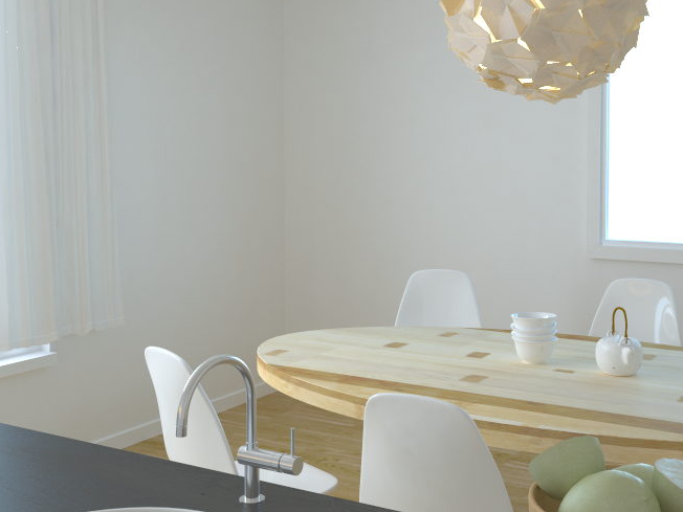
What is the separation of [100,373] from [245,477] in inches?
130

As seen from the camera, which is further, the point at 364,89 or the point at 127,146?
the point at 364,89

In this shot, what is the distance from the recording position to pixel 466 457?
2011mm

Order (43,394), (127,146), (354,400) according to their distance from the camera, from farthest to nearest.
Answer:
(127,146) → (43,394) → (354,400)

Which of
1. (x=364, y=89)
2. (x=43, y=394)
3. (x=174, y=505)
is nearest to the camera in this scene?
(x=174, y=505)

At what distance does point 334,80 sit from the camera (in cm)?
528

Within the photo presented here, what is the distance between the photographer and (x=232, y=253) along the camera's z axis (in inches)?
204

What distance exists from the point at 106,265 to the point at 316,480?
1959 mm

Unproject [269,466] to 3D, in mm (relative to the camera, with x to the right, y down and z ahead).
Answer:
(-95, 283, 1289)

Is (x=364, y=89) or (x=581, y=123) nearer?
(x=581, y=123)

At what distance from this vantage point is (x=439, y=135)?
495 centimetres

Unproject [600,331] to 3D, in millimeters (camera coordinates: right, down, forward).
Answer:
(1076, 314, 3814)

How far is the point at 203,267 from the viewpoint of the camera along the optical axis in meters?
5.01

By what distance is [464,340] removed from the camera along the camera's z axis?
344 cm

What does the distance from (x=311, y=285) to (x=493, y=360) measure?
2498 millimetres

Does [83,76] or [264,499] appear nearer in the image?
[264,499]

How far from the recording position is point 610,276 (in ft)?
14.8

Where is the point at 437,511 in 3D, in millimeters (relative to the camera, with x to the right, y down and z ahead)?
(214, 565, 2093)

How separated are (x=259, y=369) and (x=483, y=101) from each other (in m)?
2.20

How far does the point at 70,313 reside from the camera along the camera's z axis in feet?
13.7

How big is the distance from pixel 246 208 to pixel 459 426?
11.3 feet

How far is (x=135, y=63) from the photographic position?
450 centimetres

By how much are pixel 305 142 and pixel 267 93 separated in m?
0.36
